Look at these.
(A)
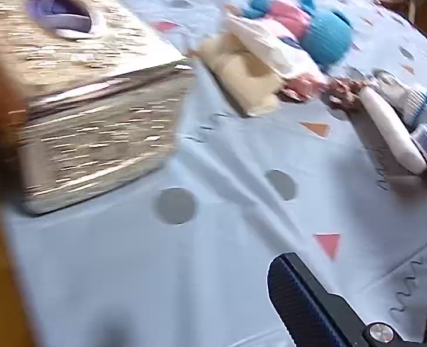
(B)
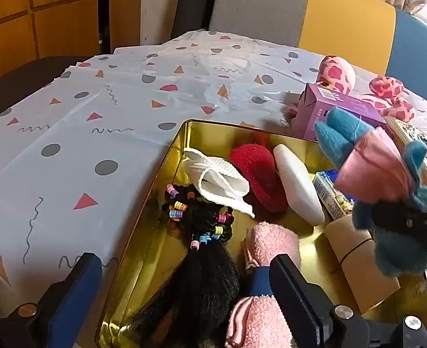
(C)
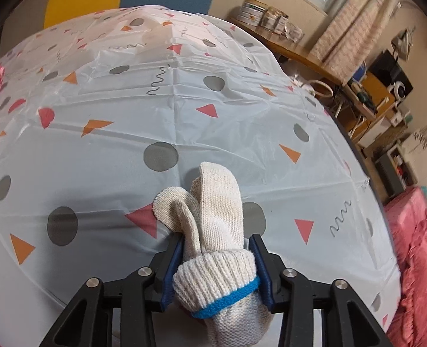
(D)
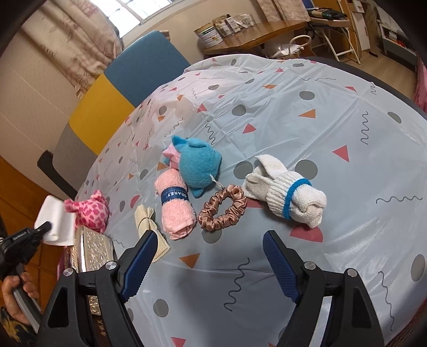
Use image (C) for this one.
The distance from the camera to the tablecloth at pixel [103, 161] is 13.2 cm.
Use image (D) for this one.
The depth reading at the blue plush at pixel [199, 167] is 22.0 cm.
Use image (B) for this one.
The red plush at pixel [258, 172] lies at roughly 30.0 cm from the camera.
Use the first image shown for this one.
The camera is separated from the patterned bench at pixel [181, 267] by 22.9 cm.
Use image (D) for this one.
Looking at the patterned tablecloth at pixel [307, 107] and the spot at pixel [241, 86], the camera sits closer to the patterned tablecloth at pixel [307, 107].
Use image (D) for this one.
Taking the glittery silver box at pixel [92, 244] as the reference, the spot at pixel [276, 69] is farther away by 4.7 cm.
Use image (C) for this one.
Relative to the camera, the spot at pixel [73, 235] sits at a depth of 9.5 cm.
